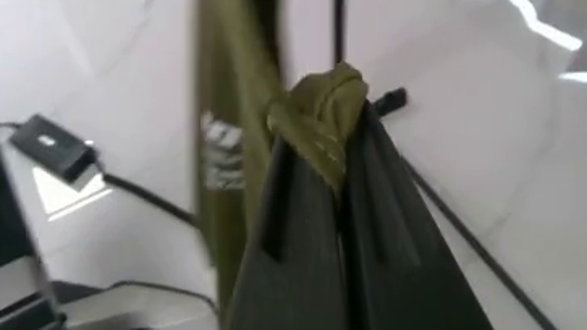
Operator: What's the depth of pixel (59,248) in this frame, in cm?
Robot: 117.1
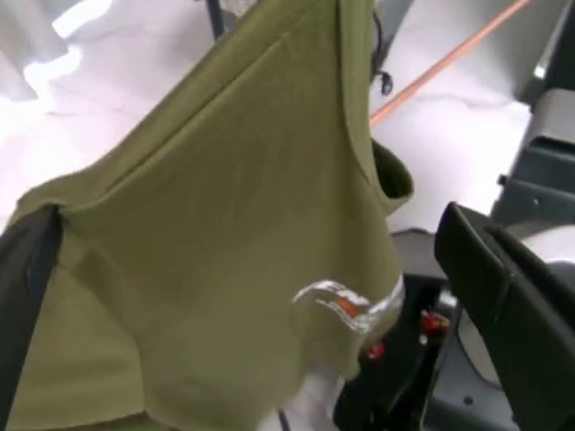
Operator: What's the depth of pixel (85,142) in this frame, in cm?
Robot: 129.8
